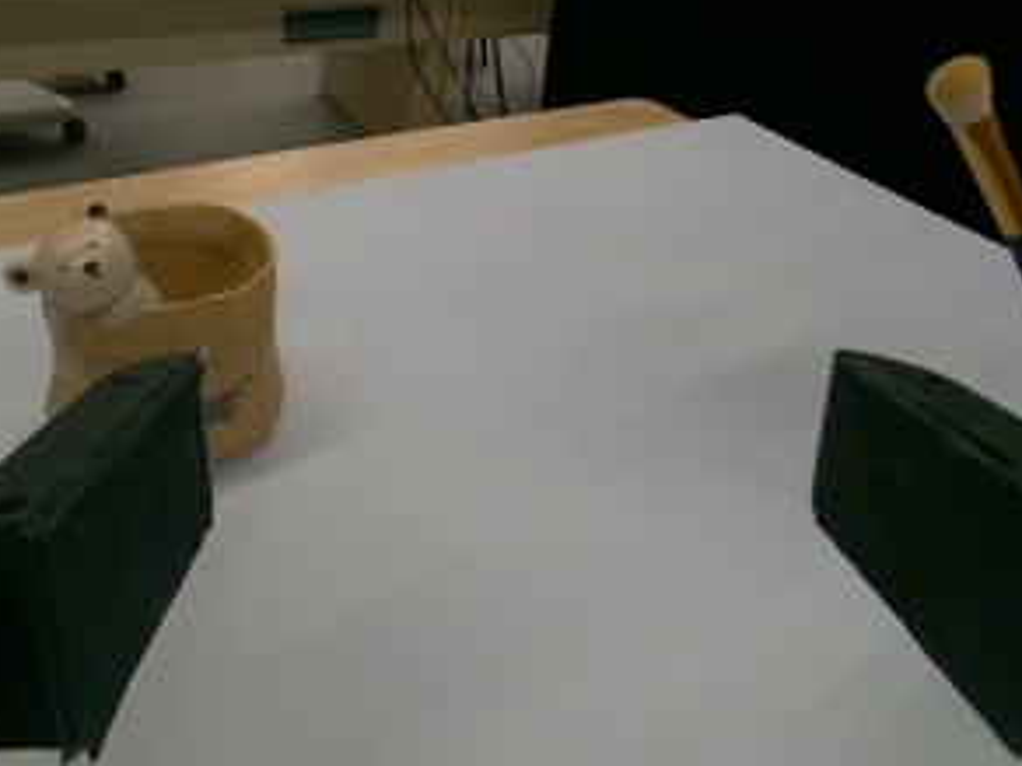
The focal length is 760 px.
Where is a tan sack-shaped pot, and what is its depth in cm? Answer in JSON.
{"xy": [110, 267], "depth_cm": 21.8}
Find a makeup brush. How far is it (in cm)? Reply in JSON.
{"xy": [957, 89], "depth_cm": 16.4}
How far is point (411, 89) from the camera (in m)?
1.758
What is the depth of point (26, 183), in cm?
158.8
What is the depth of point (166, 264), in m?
0.291
